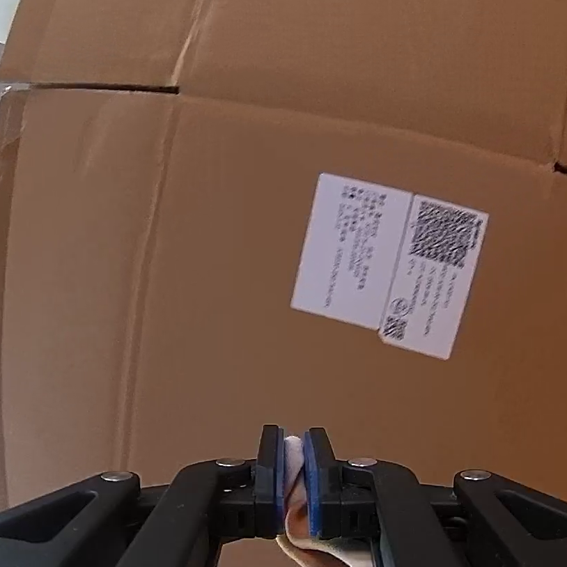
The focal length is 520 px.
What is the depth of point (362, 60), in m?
0.244
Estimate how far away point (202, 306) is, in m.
0.285
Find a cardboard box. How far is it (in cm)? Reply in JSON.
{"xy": [451, 38], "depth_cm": 23.3}
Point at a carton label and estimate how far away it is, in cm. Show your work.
Position in the image: (389, 258)
Opposite edges: (304, 242), (469, 287)
Span in pixels = √((469 − 304)² + (287 − 242)²) = 171 px
Physical span ≈ 8.6 cm
Distance = focal length × physical span ÷ span in pixels = 520 × 8.6 ÷ 171 = 26.2 cm
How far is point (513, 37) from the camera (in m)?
0.225
